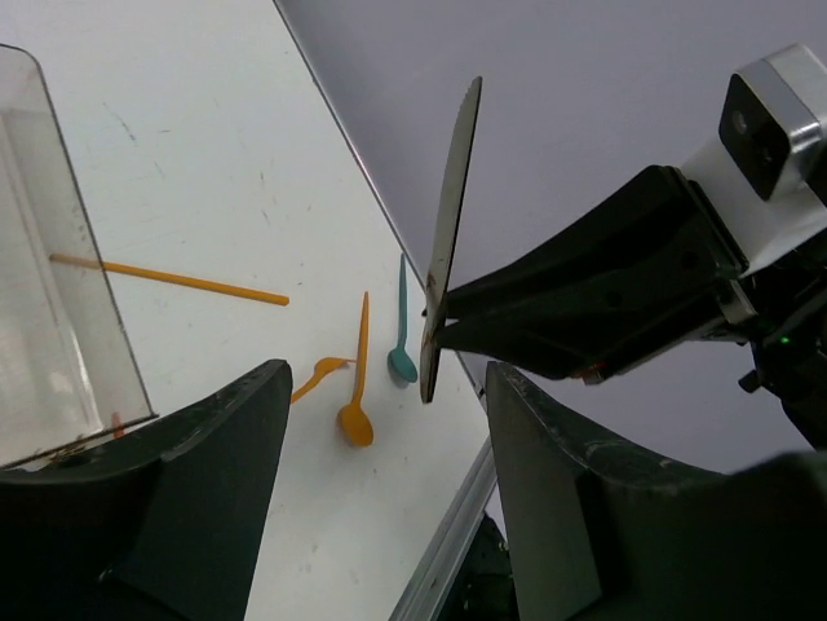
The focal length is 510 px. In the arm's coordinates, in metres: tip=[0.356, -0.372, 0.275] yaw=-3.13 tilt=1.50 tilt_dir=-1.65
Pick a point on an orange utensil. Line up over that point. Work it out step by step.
Orange utensil: at (357, 427)
Where the gripper would land: (47, 495)
Offset right in the picture ≈ 0.229 m
Offset up in the picture ≈ 0.105 m
Picture right, in the arm's axes = (cos(yaw), sin(yaw)) = (cos(-3.13), sin(-3.13)) = (-1.000, -0.012)
Picture up, in the arm's axes = (-sin(yaw), cos(yaw)) = (0.012, -1.000)
Move = offset right · picture right + offset up · picture up = 0.229 · (-1.000, -0.012) + 0.105 · (0.012, -1.000) = (-0.228, -0.108) m
Goal = tip + move = (0.356, -0.372) + (-0.228, -0.108) = (0.128, -0.480) m
Distance to move = √((-0.228)² + (-0.108)²) = 0.252 m
Lined up before the move (within 0.02 m)? 0.252 ≥ 0.02, so no
